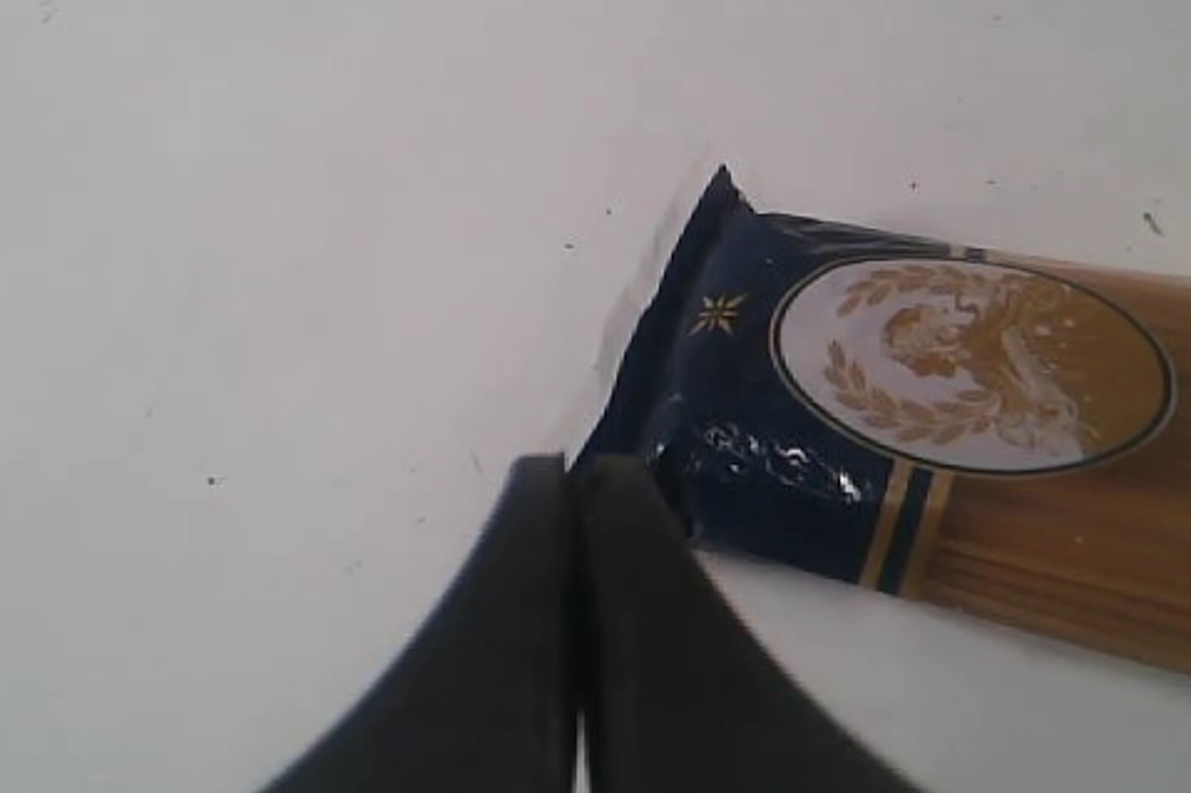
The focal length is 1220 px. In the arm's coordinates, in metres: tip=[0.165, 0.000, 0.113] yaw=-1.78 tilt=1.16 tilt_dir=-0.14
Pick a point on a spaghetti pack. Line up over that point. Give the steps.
Spaghetti pack: pixel (961, 421)
Going straight down, the gripper lands: below the picture
Error right in the picture ≈ 0.059 m
Error up in the picture ≈ 0.073 m
Picture right, in the arm's axes = (cos(yaw), sin(yaw)) = (cos(-1.78), sin(-1.78)) = (-0.208, -0.978)
Picture up, in the arm's axes = (-sin(yaw), cos(yaw)) = (0.978, -0.208)
Move = error right × picture right + error up × picture up = 0.059 × (-0.208, -0.978) + 0.073 × (0.978, -0.208) = (0.059, -0.073) m
Target = tip + move = (0.165, 0.000) + (0.059, -0.073) = (0.224, -0.073) m
Length of the move = √(0.059² + (-0.073)²) = 0.094 m
Lined up to begin with (within 0.02 m)? 0.094 ≥ 0.02, so no
